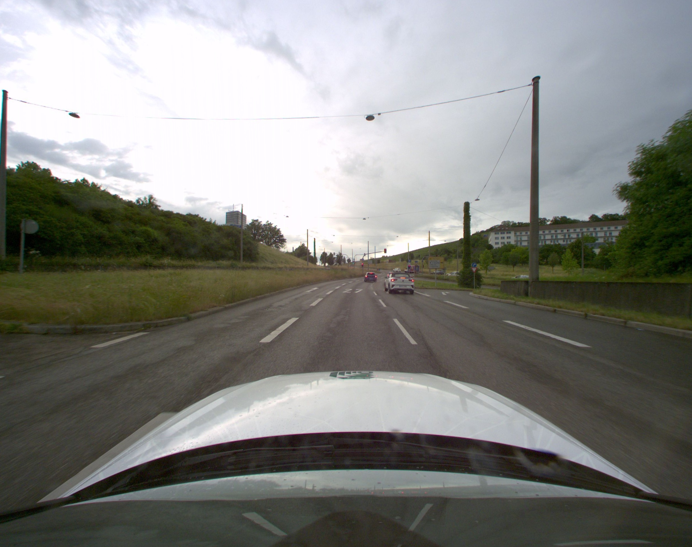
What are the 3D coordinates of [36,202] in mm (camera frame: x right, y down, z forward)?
(-24050, -5465, 20752)

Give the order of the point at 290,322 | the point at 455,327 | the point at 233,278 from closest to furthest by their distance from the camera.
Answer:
1. the point at 455,327
2. the point at 290,322
3. the point at 233,278

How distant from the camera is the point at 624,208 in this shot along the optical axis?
1171 centimetres

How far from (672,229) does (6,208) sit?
34661 mm

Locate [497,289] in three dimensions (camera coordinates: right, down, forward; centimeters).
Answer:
(1081, 110, 1893)

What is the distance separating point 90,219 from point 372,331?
31.8 metres

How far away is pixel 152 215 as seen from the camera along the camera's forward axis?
3810cm

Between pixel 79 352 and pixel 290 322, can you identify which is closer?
pixel 79 352

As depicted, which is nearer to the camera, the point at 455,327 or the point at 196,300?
the point at 455,327

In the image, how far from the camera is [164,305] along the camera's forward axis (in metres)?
8.27

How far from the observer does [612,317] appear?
27.8 ft

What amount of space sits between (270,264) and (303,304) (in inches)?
1852

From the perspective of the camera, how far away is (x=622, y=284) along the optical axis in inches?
369

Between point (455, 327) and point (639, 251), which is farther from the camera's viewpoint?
point (639, 251)

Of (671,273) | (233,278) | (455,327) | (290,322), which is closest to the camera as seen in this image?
(455,327)

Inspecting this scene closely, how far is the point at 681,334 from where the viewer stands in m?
6.41

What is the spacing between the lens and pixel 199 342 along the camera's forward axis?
5795 millimetres

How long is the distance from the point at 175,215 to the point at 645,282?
53.8m

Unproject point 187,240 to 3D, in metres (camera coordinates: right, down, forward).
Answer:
(-21.18, -4.41, 35.44)

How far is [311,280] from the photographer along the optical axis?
99.1 ft

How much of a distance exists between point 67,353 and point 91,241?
2574cm

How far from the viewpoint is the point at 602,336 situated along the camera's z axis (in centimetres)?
642

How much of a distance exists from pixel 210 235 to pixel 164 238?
32.0ft
